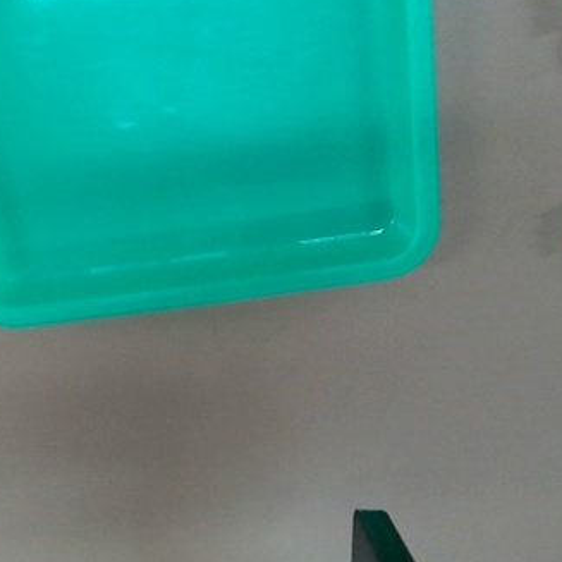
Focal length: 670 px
Measure the gap from the fingertips to the green tray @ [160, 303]. about 29.3 cm
